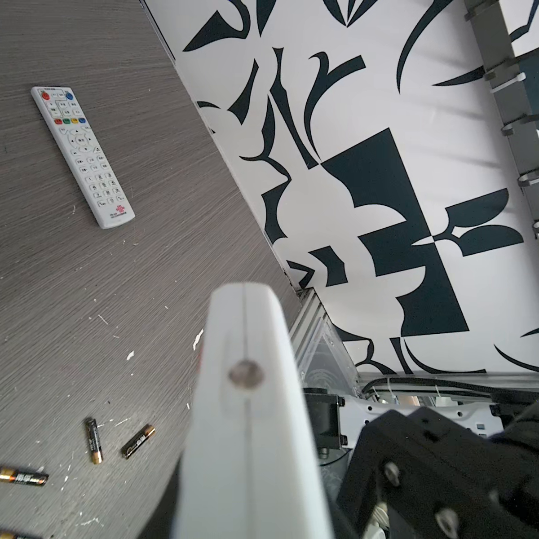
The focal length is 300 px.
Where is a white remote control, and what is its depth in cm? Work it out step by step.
Location: (59, 107)
Edges: (67, 161), (99, 145)
Span in the image = √((99 - 67)² + (161 - 145)²) = 36 px
Actual span ≈ 4.7 cm
Distance from the camera = focal length × actual span / span in the image = 300 × 4.7 / 36 = 39.2 cm
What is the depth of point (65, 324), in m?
0.352
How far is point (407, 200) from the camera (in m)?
0.564
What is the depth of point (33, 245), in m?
0.347
